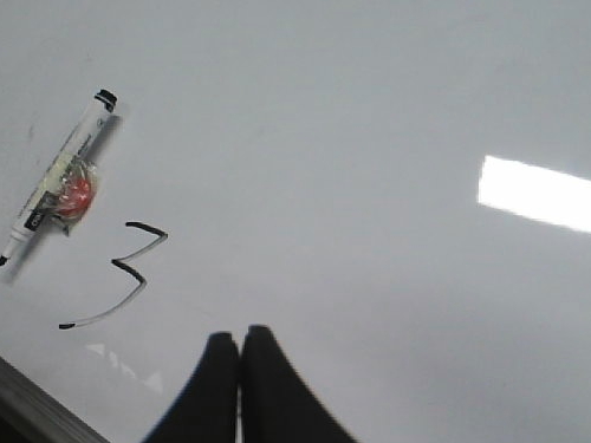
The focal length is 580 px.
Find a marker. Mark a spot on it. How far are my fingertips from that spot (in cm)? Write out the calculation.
Where the fingertips would meet: at (246, 371), depth ≈ 11.7 cm
Marker: at (98, 111), depth ≈ 40.8 cm
Forward = object depth − fingertip depth = 40.8 − 11.7 = 29.1 cm
Right of the fingertips ≈ -10.2 cm
Down from the fingertips ≈ -10.4 cm
Distance = √(forward² + right² + down²) = √(29.1² + (-10.2)² + (-10.4)²) = 32.5 cm
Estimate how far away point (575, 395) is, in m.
0.263
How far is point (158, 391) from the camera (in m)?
0.335
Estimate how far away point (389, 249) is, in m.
0.315
